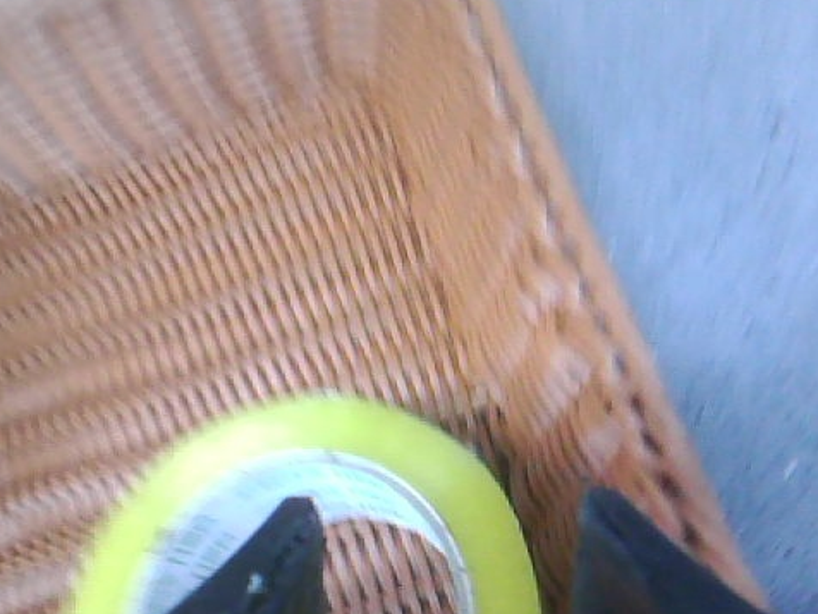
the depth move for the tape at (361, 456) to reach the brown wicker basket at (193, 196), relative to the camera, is farther
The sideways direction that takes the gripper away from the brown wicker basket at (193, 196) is right.
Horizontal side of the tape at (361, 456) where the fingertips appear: right
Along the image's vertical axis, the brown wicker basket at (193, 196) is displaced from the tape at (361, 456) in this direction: up.
